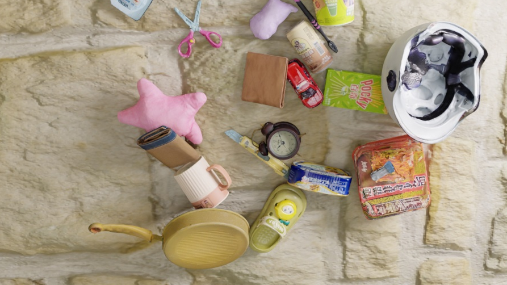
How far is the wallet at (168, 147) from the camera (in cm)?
114.7
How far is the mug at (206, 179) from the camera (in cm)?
118.2
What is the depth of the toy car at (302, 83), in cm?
117.5
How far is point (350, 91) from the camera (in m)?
1.190
